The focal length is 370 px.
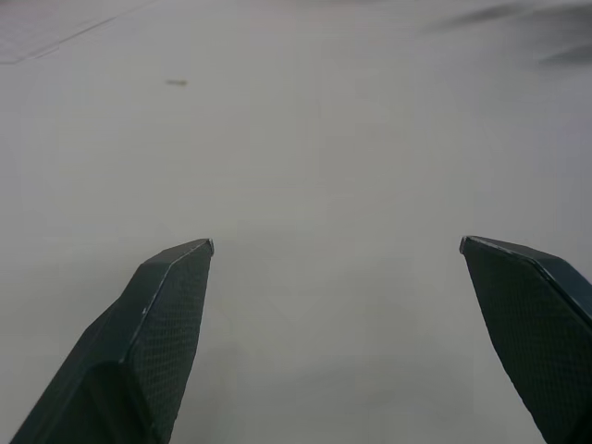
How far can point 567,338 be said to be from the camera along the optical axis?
2.46 inches

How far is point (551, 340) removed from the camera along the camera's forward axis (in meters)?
0.066

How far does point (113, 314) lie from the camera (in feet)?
0.204

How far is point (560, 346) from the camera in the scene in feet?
0.211

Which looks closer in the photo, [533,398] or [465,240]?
[533,398]

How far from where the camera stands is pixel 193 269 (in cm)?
8.6

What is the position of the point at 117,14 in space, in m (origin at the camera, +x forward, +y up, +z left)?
(0.309, 0.181, 0.153)

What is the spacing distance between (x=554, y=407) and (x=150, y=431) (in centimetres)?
7.2

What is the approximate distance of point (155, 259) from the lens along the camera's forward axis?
7.6cm

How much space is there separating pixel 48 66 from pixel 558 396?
0.327 m

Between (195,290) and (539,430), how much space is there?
76mm

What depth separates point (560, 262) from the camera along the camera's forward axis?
7.2cm

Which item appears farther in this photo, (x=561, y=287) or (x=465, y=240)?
(x=465, y=240)

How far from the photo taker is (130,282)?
0.068m

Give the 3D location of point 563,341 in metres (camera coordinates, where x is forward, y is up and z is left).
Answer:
(0.063, -0.021, -0.047)

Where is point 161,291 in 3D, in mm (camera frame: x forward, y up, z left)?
(67, -12, 24)

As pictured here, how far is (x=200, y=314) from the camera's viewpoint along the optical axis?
0.293ft

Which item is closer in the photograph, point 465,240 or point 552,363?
point 552,363
